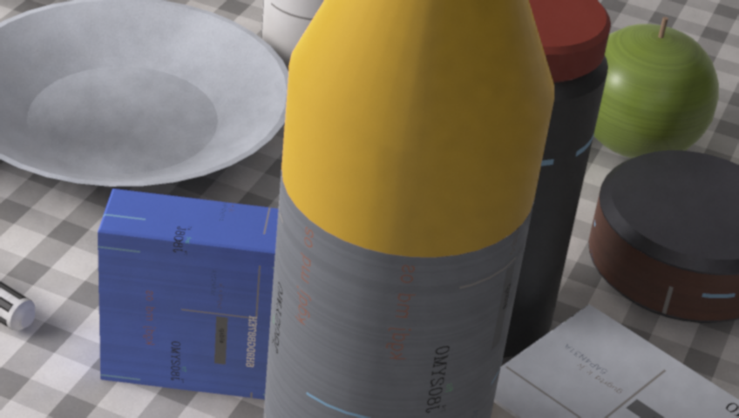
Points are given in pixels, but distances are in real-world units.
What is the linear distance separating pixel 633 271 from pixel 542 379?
9.2 centimetres

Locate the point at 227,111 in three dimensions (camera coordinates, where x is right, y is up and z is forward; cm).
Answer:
(-6.8, 4.6, 72.8)

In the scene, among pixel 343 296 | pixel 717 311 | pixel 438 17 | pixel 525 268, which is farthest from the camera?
pixel 717 311

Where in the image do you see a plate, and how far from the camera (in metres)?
(134, 91), 0.738 metres

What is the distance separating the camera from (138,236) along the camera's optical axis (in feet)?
1.779

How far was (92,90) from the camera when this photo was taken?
0.736 meters

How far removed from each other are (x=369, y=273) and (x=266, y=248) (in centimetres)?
11.6

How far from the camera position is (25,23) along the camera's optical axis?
74.6 centimetres

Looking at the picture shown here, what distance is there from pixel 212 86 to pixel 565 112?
25.2cm

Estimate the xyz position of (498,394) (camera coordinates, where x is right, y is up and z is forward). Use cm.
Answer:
(4.7, -6.8, 56.1)

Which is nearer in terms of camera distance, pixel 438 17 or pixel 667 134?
pixel 438 17

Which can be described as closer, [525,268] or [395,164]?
[395,164]

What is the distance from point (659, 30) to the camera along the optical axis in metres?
0.718

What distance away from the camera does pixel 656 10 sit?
859 millimetres

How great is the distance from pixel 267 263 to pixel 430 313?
0.118 metres

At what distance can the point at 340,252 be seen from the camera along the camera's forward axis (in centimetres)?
43.3

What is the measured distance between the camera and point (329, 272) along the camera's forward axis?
43.9cm

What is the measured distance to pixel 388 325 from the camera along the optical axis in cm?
44.3
